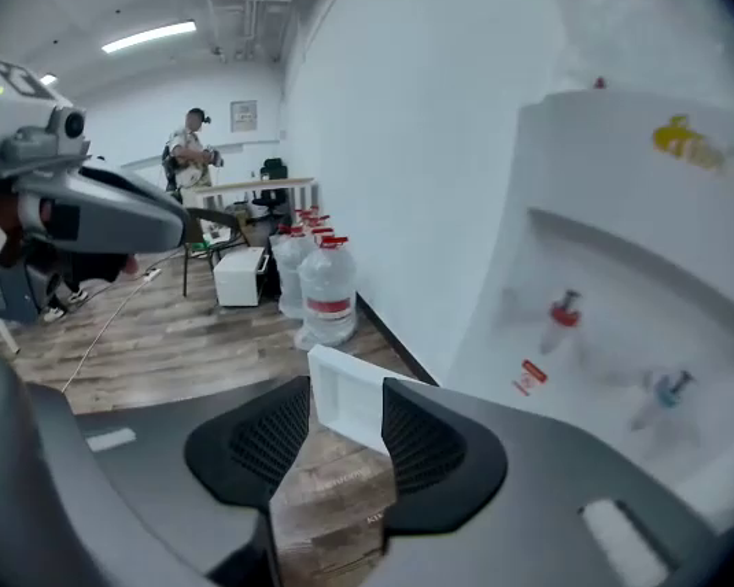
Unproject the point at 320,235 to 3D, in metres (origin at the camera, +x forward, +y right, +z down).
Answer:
(0.875, -0.206, -0.259)

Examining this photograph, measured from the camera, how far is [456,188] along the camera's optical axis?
0.500 m

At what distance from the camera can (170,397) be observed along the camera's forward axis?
1.909 ft

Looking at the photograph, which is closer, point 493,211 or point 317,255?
point 493,211

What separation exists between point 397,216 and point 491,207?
0.387 meters

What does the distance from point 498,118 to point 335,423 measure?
0.950 metres

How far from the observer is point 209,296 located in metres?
1.207

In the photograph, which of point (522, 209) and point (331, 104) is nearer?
point (522, 209)

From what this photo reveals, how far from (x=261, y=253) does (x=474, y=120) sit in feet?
4.365

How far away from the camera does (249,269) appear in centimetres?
105.6

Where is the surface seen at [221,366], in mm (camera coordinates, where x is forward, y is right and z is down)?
(770, -639, 339)

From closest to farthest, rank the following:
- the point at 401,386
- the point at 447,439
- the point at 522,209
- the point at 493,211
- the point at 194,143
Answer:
the point at 447,439, the point at 401,386, the point at 522,209, the point at 493,211, the point at 194,143

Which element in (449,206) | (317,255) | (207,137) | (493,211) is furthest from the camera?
(207,137)

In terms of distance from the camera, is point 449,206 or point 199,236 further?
point 199,236

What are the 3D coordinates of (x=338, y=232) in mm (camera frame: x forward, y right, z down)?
(1337, -191, -411)

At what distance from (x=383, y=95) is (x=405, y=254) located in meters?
0.657

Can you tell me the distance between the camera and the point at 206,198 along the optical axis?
48.15 inches

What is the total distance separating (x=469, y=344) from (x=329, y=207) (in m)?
1.392

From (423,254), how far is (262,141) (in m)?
3.780

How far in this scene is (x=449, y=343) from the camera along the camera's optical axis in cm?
65.3

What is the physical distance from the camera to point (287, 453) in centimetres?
8.4

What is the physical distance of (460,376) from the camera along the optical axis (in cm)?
27.3

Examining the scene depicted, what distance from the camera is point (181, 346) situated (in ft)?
2.669
